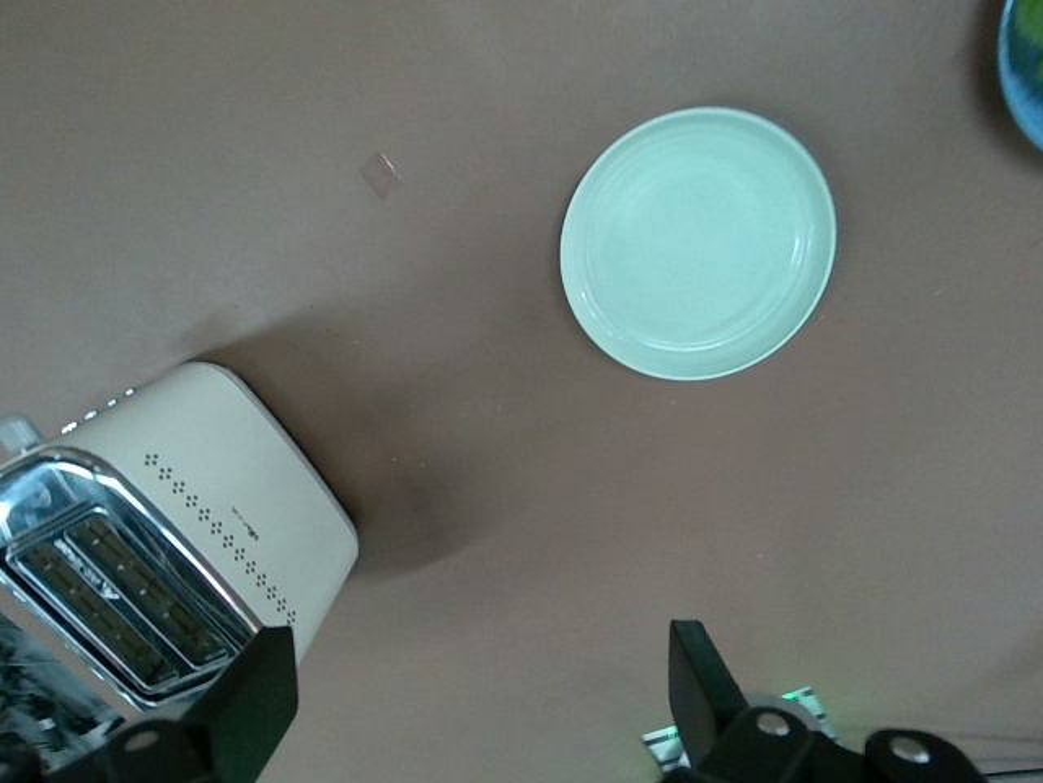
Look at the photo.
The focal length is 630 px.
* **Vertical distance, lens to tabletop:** 0.505 m
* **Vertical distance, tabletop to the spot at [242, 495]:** 0.108 m
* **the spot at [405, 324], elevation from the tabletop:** 0.000 m
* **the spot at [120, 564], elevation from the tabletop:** 0.167 m
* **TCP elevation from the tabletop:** 0.383 m
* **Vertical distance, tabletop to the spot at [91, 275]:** 0.000 m
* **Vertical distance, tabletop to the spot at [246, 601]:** 0.171 m
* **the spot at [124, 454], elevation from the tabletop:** 0.163 m
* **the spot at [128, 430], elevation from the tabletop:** 0.141 m
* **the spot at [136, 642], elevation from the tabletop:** 0.186 m
